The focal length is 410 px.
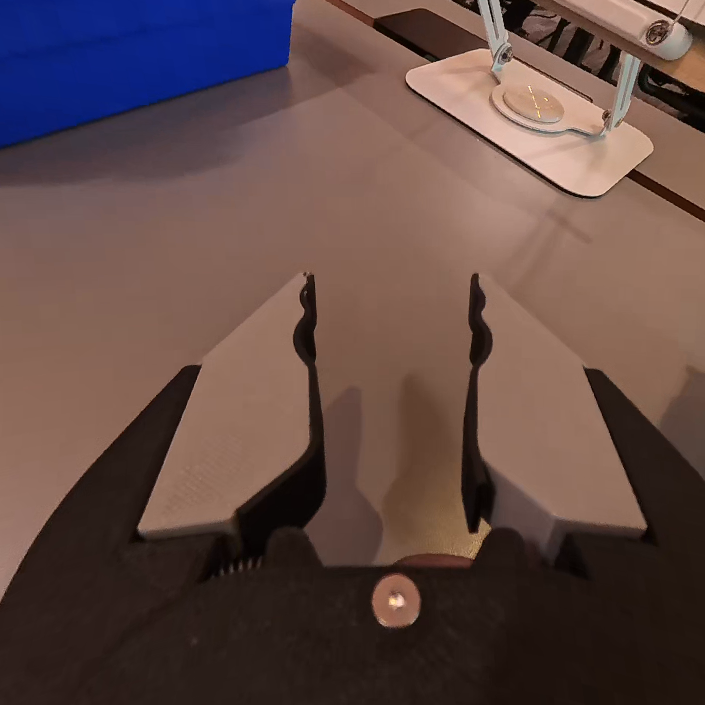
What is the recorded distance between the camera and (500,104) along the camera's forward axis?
37.0cm

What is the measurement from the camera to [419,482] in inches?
7.68

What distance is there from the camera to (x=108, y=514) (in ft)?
0.227

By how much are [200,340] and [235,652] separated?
0.615 feet

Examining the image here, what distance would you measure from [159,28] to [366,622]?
1.189 ft

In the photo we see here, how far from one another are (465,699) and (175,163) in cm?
32.3

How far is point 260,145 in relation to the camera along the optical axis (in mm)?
308

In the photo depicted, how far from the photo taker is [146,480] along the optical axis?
7.4 centimetres

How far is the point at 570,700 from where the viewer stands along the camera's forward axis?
4.4cm

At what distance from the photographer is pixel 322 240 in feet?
0.874

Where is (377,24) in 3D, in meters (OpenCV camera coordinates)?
(0.031, -0.388, 0.453)

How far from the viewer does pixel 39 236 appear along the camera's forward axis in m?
0.245

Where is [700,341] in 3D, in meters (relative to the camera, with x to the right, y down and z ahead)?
(0.234, -0.008, 0.255)

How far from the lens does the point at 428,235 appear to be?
27.8 centimetres

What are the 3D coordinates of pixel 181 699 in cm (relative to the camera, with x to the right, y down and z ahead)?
(-1.7, 3.5, 4.8)

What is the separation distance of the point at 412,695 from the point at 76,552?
4.9 centimetres
